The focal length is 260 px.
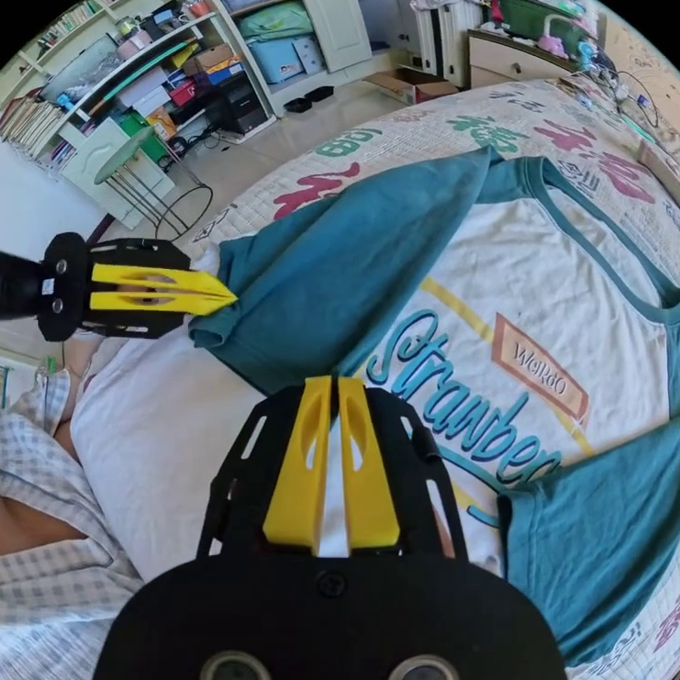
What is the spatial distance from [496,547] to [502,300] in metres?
0.176

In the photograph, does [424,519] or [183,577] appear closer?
[183,577]

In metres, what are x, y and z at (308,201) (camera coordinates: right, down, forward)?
(-0.032, -0.147, 0.256)

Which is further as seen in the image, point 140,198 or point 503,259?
point 140,198

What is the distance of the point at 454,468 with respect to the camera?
145 millimetres

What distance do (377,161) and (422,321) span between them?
209mm

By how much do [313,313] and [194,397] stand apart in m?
0.128

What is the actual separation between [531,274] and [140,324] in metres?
0.293

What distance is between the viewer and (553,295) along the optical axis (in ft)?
0.533

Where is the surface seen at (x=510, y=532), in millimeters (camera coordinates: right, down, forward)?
(108, 113, 109)

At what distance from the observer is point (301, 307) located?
20.9cm

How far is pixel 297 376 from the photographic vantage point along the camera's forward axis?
0.630 ft

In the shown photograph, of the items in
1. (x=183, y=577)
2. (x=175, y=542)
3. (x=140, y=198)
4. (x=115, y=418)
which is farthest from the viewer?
(x=140, y=198)

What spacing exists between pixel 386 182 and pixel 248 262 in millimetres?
147

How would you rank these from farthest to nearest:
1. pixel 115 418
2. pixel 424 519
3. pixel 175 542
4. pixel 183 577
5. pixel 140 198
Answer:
pixel 140 198
pixel 115 418
pixel 175 542
pixel 424 519
pixel 183 577

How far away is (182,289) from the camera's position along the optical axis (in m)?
0.165

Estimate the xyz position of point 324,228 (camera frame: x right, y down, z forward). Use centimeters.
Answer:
(-1.3, -9.6, 21.6)

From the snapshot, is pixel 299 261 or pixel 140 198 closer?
pixel 299 261

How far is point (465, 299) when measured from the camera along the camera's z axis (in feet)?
0.594

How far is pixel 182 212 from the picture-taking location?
1.234 meters

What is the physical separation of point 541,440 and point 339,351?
6.26 inches

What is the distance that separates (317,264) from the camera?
219 mm

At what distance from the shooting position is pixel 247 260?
0.765 ft
